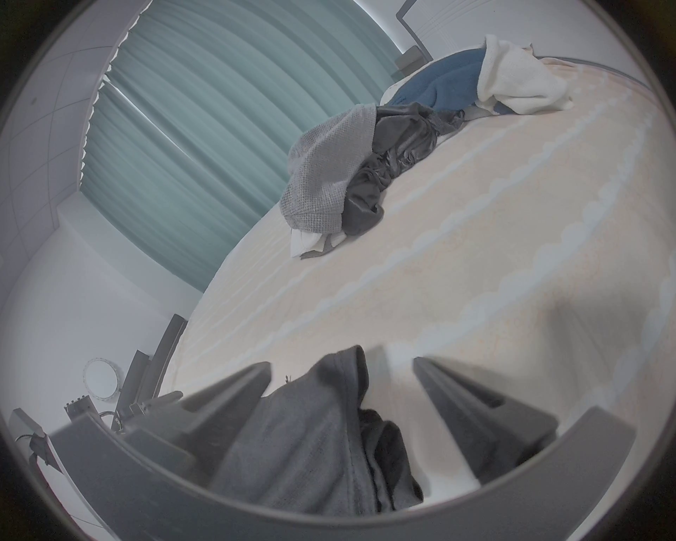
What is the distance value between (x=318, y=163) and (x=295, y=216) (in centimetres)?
7.0

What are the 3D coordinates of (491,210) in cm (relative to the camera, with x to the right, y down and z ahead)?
(12.1, -4.7, 11.3)

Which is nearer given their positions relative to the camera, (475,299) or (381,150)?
(475,299)

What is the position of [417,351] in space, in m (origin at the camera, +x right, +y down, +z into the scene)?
(0.048, 0.048, 0.099)

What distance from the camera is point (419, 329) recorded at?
10.6 centimetres

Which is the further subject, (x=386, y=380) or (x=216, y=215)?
(x=216, y=215)

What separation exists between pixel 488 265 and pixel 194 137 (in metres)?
1.86

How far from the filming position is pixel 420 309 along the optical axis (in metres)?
0.11

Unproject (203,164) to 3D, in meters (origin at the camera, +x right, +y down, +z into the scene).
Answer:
(-1.116, -0.885, 1.173)

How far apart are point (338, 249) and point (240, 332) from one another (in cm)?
22.6

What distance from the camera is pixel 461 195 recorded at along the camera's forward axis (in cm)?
14.3

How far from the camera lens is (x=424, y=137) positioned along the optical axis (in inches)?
8.52

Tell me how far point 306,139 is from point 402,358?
0.30 m

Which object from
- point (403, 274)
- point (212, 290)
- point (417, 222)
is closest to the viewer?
point (403, 274)

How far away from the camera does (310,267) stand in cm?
25.2

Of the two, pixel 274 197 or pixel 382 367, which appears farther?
pixel 274 197

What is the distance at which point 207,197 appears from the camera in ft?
4.50

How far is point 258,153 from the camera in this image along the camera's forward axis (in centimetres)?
119.0

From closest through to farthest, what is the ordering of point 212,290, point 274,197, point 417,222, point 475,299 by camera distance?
point 475,299, point 417,222, point 212,290, point 274,197

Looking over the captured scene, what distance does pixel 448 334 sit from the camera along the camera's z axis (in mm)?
92

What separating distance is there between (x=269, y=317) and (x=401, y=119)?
33.1 centimetres

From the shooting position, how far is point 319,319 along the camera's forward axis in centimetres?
17.5

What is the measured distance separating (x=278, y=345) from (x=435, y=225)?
0.666 ft
